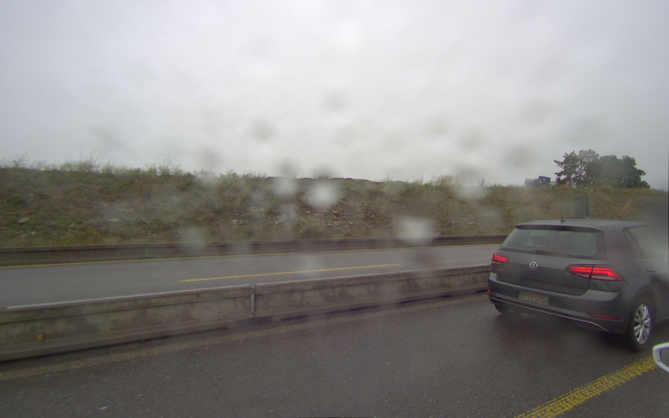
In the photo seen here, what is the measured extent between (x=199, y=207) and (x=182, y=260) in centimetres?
1010

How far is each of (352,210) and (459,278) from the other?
17.7 meters

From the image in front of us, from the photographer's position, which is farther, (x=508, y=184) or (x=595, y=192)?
(x=595, y=192)

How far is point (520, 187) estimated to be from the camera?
138ft

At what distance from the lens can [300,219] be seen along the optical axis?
2142 centimetres

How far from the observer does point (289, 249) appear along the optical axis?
12903 mm

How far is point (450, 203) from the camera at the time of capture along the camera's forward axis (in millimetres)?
30722

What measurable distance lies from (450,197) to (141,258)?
27369 millimetres

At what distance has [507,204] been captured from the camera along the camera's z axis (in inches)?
1338

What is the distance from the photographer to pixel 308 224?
1903cm

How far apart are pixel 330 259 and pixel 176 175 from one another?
14.8m

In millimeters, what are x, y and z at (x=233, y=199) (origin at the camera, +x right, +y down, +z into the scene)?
(-6129, -677, 20337)

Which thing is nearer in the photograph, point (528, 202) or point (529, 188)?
point (528, 202)

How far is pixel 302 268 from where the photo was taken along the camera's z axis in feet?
29.0

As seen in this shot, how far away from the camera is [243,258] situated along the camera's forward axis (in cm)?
1052

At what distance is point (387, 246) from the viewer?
1482 centimetres

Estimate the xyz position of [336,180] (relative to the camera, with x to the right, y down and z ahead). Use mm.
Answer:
(-48, -2472, 28513)

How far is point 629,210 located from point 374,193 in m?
39.8

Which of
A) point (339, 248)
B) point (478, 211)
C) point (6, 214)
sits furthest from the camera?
point (478, 211)

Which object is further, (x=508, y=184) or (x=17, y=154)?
(x=508, y=184)

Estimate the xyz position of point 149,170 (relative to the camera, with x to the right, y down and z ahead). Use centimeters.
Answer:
(-1147, -243, 2098)

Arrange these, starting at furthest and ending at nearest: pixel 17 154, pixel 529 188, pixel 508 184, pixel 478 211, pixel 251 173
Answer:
pixel 529 188, pixel 508 184, pixel 478 211, pixel 251 173, pixel 17 154

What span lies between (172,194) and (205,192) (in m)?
1.76
